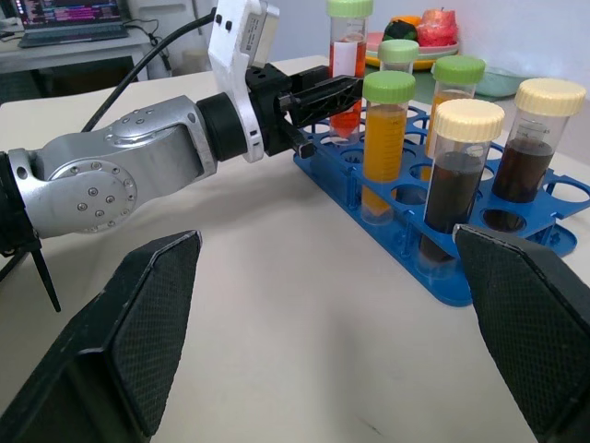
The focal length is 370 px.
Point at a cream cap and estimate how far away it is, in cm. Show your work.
Pixel: (466, 120)
Endpoints: (435, 117), (502, 123)
Apparent span = sqrt((502 - 435)^2 + (123 - 117)^2) = 67 px
Physical span ≈ 3.3 cm
Depth = focal length * physical span / apparent span = 370 * 3.3 / 67 = 18.2 cm
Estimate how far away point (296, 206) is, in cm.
32.7
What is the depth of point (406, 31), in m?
0.645
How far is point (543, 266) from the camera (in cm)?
6.9
